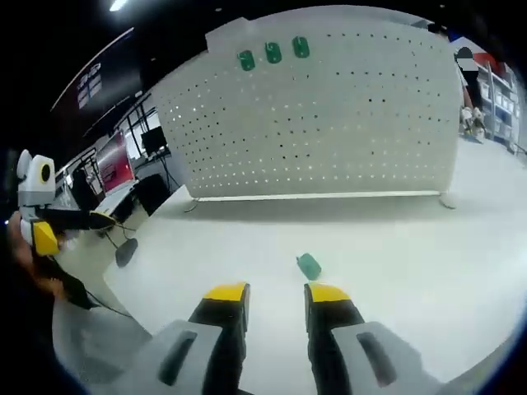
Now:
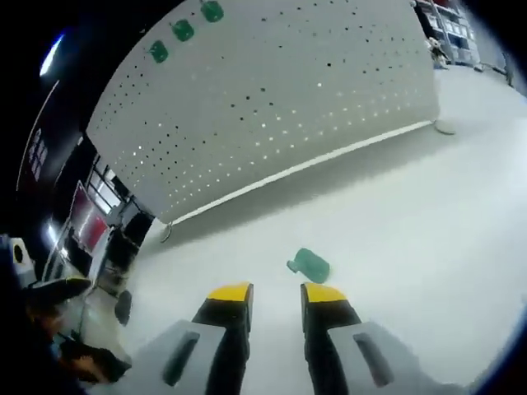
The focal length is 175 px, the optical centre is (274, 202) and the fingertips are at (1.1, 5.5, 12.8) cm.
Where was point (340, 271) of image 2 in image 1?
[336, 279]
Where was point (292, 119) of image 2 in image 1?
[329, 159]
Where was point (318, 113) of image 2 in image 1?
[351, 161]
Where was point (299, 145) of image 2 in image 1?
[328, 179]
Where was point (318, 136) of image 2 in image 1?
[344, 178]
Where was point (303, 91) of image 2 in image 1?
[346, 142]
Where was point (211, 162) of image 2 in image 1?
[257, 166]
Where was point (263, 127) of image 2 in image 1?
[307, 157]
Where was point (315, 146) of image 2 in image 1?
[339, 184]
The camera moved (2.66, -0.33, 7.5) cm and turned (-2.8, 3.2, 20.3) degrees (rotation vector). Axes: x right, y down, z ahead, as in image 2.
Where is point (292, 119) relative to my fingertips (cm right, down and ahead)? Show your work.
In image 1: (329, 159)
Lens distortion: too large to triangulate
Depth ≈ 24.3 cm
Right of the camera ≈ 2.8 cm
Down from the camera ≈ -12.6 cm
Offset = (right, down, depth) - fingertips = (2.8, -12.6, 24.3) - (1.1, 5.5, 12.8) = (1.7, -18.1, 11.5) cm
Is that point where the fingertips would close? no
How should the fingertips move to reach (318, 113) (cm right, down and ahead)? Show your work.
In image 1: (351, 161)
Lens distortion: too large to triangulate
Depth ≈ 23.5 cm
Right of the camera ≈ 6.7 cm
Down from the camera ≈ -13.4 cm
Offset = (right, down, depth) - fingertips = (6.7, -13.4, 23.5) - (1.1, 5.5, 12.8) = (5.6, -18.9, 10.7) cm
Is that point where the fingertips would close? no
